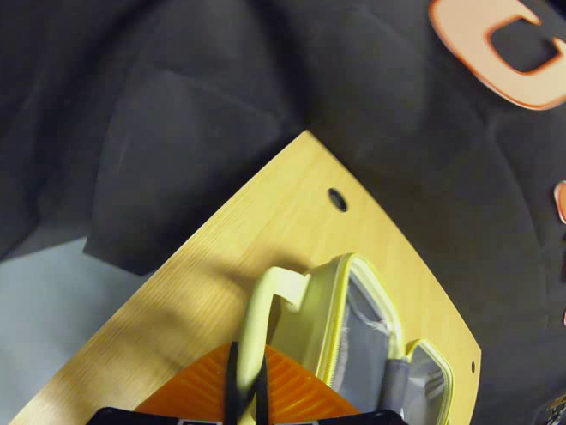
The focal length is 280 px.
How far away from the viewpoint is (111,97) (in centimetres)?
45.4

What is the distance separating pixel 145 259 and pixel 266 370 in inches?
35.71

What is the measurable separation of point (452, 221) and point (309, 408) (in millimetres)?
639

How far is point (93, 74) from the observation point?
14.32 inches

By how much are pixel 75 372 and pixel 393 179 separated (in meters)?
0.645

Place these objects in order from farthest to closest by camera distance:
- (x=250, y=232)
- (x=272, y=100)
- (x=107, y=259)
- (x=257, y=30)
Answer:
(x=107, y=259), (x=272, y=100), (x=257, y=30), (x=250, y=232)

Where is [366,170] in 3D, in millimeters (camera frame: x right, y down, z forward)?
(190, -109, 595)

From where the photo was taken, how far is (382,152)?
0.552 metres

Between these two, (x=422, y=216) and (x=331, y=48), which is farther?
(x=422, y=216)

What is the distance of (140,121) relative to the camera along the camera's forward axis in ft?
1.722

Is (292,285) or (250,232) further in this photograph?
(250,232)

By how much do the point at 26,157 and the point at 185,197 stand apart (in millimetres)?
424

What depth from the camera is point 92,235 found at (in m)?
0.774

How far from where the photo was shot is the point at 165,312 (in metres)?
0.207

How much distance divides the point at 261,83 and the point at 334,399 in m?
0.583

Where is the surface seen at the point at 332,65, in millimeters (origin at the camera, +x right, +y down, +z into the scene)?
(105, -325, 462)

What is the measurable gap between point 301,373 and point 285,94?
0.565 m

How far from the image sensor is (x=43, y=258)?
720 mm

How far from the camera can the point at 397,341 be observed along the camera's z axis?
1.022ft

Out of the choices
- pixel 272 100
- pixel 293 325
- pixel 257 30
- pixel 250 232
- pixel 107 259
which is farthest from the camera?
pixel 107 259

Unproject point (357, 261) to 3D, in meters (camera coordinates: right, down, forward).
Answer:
(0.079, 0.057, 0.279)

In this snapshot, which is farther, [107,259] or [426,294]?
[107,259]

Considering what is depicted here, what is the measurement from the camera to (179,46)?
1.381 ft
